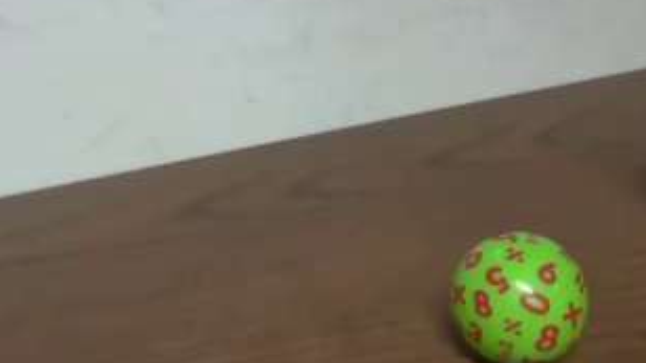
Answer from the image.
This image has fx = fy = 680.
The green numbered ball at (521, 301) or the surface at (118, 322): which one is farther away from the camera?
surface at (118, 322)
What is the depth value of the surface at (3, 219)? In meters, please.
0.575
I need to know: is the surface at (3, 99) nearer the camera than the surface at (542, 227) is?
No.
The surface at (19, 187) is how far from the camera? In meters, please.
0.612
